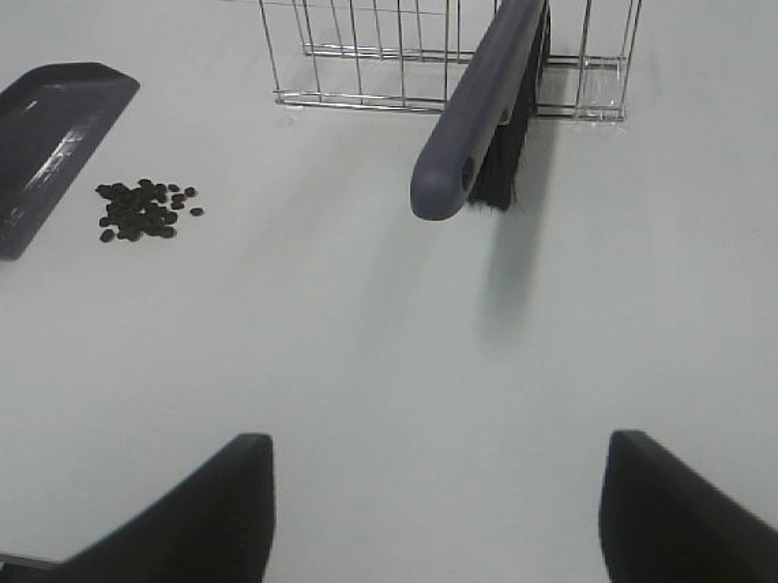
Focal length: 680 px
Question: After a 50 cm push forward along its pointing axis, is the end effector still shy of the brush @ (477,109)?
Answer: No.

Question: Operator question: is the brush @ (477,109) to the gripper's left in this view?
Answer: No.

